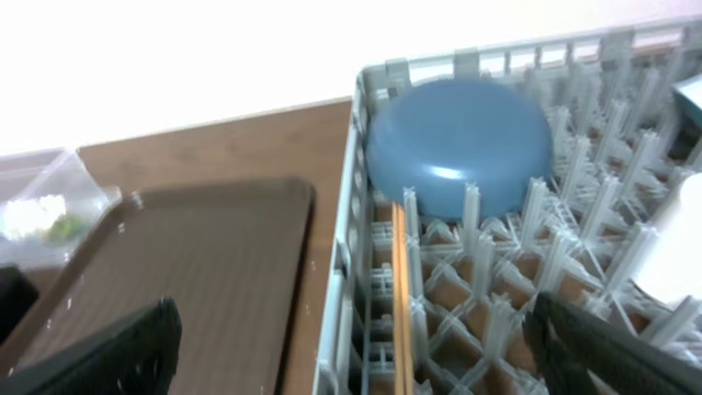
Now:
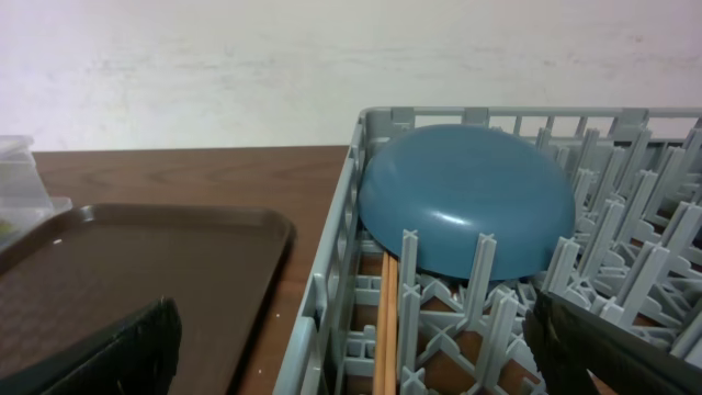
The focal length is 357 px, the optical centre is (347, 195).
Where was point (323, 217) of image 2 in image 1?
[337, 174]
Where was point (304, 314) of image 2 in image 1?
[334, 270]
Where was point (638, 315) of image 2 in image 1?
[603, 226]
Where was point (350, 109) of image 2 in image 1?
[347, 62]
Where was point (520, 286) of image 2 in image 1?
[507, 215]
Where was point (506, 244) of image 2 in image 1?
[490, 187]
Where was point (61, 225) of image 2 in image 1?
[119, 212]
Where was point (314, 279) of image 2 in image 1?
[337, 241]
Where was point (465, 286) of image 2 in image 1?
[460, 223]
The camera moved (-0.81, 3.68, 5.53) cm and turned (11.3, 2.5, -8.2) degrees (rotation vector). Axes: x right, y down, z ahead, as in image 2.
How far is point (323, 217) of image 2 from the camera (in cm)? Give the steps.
Match in image 1: (337, 174)
Lens distortion: small
With the camera's turn undone = (337, 174) rotated by (-11.3, -2.5, 8.2) degrees = (319, 242)
Disparity in y = 242 - 217 = 25 px
Pixels from centre = 242 - 195 = 47 px
Depth = (focal length × move down - pixels from centre × move ahead) / disparity = (357 × 3.68 - 47 × 5.53) / 25 = (1313.76 - 259.91) / 25 = 1053.85 / 25 = 42.2 cm
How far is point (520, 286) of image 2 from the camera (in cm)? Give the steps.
Match in image 1: (507, 215)
Lens distortion: small
With the camera's turn undone = (507, 215) rotated by (-11.3, -2.5, 8.2) degrees = (485, 308)
Disparity in x = 485 - 520 = -35 px
Pixels from centre = 485 - 347 = 138 px
Depth = (focal length × move right - pixels from centre × move ahead) / disparity = (357 × (-0.81) - 138 × 5.53) / (-35) = (-289.17 - 763.14) / (-35) = -1052.31 / (-35) = 30.1 cm
